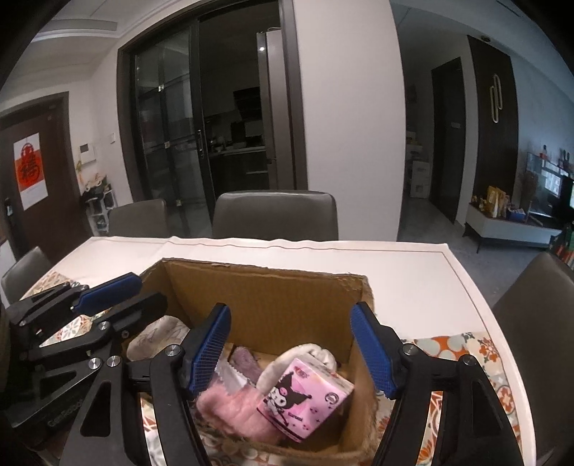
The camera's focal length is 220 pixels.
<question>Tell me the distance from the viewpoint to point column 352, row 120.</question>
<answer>Depth: 1050mm.</answer>
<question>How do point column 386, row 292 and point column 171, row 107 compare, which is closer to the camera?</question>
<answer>Pretty sure it's point column 386, row 292.</answer>
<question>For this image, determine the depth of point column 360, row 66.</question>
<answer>Approximately 871mm.</answer>
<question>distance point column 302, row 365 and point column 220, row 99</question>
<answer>Close to 3829mm.</answer>
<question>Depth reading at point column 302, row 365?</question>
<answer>Close to 152mm.</answer>
